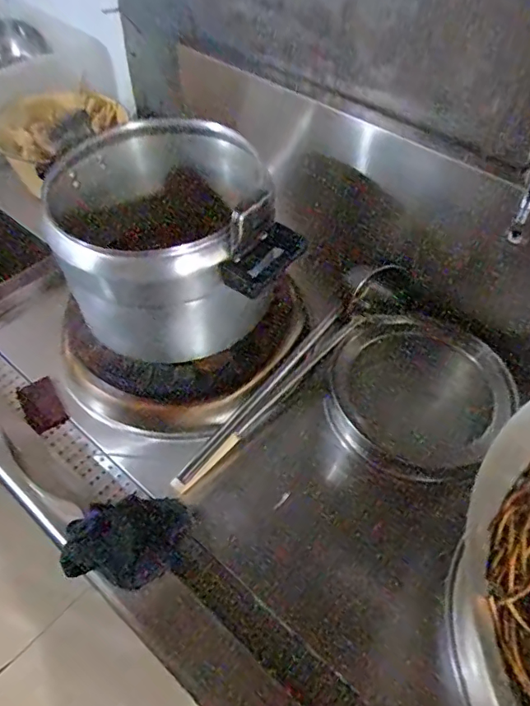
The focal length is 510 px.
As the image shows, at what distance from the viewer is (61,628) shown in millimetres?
1307

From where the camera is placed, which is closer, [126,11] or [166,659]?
[166,659]

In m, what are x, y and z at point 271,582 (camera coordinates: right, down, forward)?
(0.010, 0.329, 0.736)

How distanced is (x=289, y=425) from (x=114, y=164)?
51.0 cm

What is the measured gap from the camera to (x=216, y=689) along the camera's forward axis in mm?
665

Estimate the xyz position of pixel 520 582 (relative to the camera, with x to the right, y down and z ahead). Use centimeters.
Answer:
(27.2, 24.5, 54.6)

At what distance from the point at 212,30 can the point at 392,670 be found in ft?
3.997

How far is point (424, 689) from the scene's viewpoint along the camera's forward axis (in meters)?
0.641

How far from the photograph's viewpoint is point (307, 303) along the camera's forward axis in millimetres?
898

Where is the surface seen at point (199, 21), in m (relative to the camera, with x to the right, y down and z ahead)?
(-0.146, -0.741, 1.147)

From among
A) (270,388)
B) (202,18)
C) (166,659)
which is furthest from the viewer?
(202,18)

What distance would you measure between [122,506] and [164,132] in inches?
22.96

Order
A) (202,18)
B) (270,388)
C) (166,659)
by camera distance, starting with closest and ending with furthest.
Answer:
(166,659) < (270,388) < (202,18)

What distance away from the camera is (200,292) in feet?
2.327

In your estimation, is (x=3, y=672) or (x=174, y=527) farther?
(x=3, y=672)

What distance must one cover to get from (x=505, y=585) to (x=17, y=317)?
907mm

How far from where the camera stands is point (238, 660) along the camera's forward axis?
2.231 feet

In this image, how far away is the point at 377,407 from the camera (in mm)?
875

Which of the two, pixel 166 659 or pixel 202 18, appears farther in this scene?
pixel 202 18

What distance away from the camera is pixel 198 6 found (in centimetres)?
112.1

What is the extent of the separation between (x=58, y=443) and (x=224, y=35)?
0.967 meters

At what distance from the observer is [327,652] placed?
68.8 centimetres

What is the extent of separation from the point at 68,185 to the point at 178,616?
0.651m
